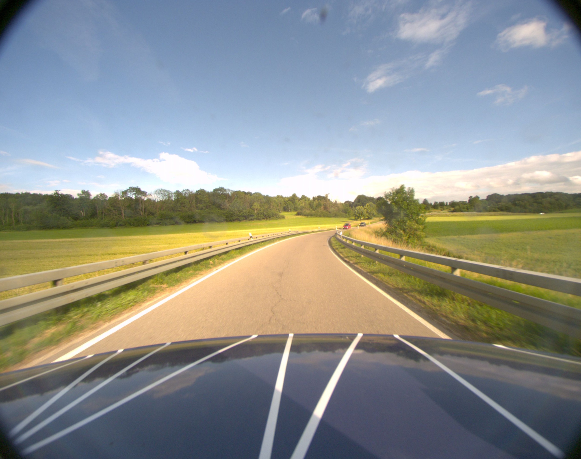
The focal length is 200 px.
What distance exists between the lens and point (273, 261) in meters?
10.1

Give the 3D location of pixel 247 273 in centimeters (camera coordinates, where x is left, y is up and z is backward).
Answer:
(166, -154, -760)

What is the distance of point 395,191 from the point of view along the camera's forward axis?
81.5ft

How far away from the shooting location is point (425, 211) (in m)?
22.6

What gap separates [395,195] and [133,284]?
24.9m

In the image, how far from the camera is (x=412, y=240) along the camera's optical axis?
2090 centimetres

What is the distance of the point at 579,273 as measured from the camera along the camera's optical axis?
2113 centimetres

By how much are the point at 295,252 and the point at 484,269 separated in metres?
24.3

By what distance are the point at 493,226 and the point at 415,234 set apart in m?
85.6

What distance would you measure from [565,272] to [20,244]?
390 feet

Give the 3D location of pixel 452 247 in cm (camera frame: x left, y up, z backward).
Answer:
(-2901, -278, -3677)

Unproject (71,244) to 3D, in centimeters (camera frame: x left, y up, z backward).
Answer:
(6629, -377, -6150)

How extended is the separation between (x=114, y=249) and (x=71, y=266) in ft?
59.3

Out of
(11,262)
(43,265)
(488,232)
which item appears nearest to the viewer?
(43,265)

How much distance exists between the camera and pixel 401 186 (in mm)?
23363

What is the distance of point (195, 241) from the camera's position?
2335 inches

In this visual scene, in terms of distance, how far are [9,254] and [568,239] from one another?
120 metres

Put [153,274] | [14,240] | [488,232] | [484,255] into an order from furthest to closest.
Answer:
[14,240] → [488,232] → [484,255] → [153,274]

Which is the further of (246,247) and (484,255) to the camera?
(484,255)

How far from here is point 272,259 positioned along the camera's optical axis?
10776 mm

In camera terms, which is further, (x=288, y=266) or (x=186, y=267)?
(x=288, y=266)

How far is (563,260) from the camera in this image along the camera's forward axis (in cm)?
2574

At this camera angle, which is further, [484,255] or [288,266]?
[484,255]
